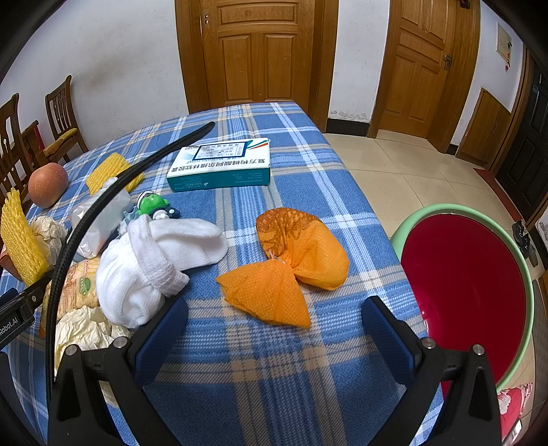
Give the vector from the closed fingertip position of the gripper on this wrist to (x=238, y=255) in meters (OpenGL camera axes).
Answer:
(-0.024, 0.025, -0.013)

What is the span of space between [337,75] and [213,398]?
5.219 ft

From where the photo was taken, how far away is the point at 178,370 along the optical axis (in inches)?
3.80

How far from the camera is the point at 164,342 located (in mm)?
82

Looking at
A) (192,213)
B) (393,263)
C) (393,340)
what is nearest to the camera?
(393,340)

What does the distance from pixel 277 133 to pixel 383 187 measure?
1031mm

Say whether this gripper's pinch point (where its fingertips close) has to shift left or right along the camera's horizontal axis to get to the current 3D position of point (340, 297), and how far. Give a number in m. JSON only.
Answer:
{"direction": "right", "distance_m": 0.041}

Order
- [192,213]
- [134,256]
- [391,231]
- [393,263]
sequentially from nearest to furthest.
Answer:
1. [134,256]
2. [393,263]
3. [192,213]
4. [391,231]

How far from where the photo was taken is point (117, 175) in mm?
175

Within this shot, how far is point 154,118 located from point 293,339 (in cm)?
164.3

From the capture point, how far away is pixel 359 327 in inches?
4.39

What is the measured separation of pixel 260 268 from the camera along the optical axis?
11.9cm

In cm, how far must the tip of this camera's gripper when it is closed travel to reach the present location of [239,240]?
4.8

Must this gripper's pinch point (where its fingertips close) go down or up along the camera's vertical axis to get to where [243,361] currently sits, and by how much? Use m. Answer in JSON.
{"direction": "down", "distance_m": 0.032}

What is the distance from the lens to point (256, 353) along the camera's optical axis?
0.346 ft

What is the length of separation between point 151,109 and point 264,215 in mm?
1567

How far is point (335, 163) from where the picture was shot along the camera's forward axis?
199 millimetres

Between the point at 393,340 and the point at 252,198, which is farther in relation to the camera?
the point at 252,198

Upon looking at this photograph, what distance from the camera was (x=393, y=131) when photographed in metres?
1.56

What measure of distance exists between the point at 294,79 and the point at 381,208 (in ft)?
3.75

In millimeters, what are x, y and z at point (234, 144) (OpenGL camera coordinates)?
(-37, 91, -186)

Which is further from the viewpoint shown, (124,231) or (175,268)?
(124,231)

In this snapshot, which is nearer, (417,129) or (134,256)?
(134,256)

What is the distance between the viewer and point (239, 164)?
16.8 cm

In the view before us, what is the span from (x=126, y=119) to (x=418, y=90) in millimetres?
2446

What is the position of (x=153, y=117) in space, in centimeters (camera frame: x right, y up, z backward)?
(-86.0, 88.0, -114.9)

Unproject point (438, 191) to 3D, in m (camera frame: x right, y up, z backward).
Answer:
(1.128, 0.323, -1.066)
